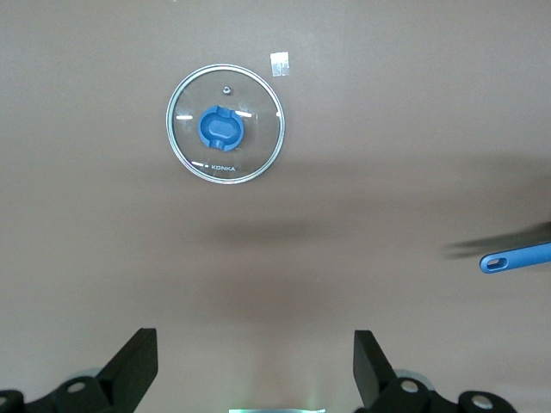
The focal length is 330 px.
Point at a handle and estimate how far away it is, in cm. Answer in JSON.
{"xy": [516, 259], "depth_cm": 47.6}
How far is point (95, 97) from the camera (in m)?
0.471
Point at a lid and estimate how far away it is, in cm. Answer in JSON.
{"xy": [225, 123], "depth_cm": 45.1}
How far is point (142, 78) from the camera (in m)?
0.465
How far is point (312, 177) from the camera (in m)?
0.517
